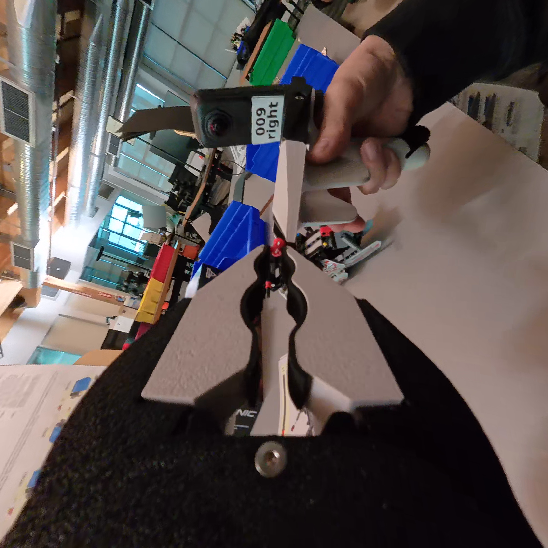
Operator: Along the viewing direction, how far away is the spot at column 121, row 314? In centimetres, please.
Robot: 221.1 centimetres
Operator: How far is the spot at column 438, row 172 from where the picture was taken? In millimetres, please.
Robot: 300 millimetres
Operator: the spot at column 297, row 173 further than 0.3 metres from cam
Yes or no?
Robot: no
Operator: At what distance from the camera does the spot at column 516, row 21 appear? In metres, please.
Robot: 0.180 metres
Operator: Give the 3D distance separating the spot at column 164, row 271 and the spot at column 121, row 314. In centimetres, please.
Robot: 49.7 centimetres
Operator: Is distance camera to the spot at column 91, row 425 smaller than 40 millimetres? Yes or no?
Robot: no
